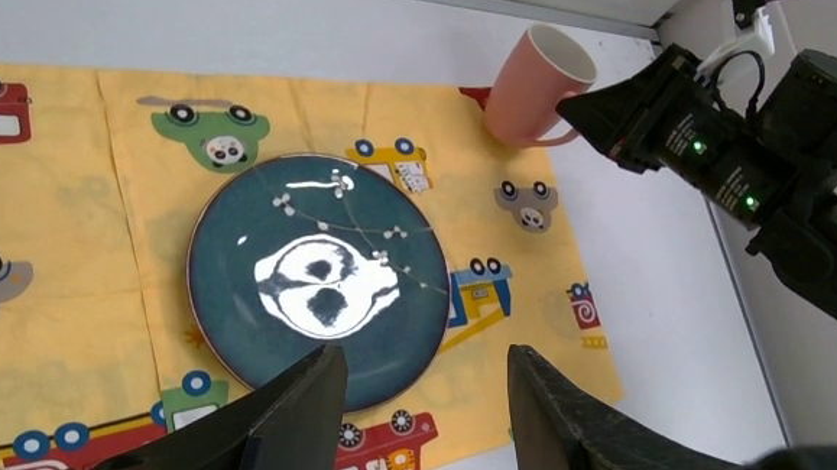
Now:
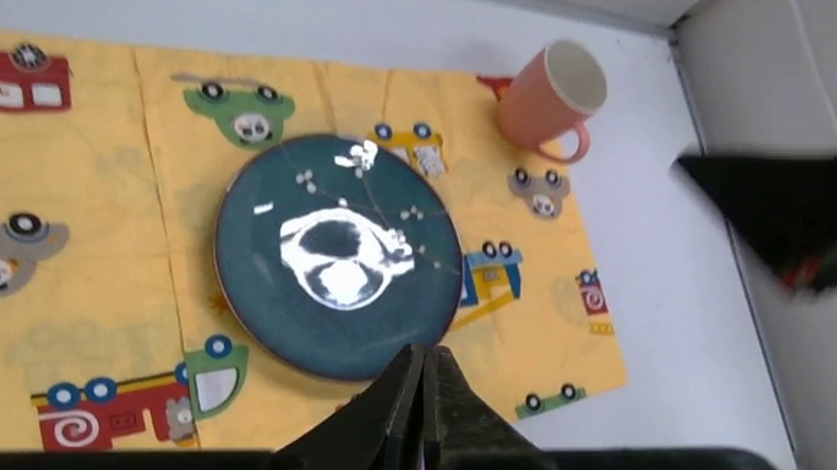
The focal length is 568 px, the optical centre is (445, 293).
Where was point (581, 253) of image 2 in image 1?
[572, 266]
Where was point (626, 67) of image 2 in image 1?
[611, 70]
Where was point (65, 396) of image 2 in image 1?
[34, 446]
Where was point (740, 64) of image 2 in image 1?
hidden
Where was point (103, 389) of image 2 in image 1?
[74, 435]
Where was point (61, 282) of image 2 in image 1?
[25, 324]
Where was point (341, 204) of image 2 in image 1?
[321, 227]
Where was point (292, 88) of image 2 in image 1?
[266, 108]
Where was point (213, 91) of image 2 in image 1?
[182, 114]
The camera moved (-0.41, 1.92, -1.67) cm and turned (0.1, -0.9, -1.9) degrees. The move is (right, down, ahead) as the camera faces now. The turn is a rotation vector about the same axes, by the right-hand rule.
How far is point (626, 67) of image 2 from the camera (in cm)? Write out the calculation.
Match in image 1: (611, 70)
Lens distortion: small
With the camera's turn undone = (611, 70) rotated by (-0.1, 0.9, 1.9) degrees = (628, 76)
Shift in y = 76 − 67 = 9 px, too small to triangulate
Estimated depth ≈ 76.3 cm
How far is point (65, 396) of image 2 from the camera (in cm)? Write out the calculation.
Match in image 1: (34, 446)
Lens distortion: small
With the camera's turn undone = (34, 446) rotated by (-0.1, 0.9, 1.9) degrees = (42, 432)
Shift in y = 432 − 396 = 36 px
Pixels from centre = 432 − 293 = 139 px
Depth = (focal length × move down − pixels from centre × move ahead) / shift = (568 × 1.92 − 139 × (-1.67)) / 36 = (1090.56 − (-232.13)) / 36 = 1322.69 / 36 = 36.7 cm
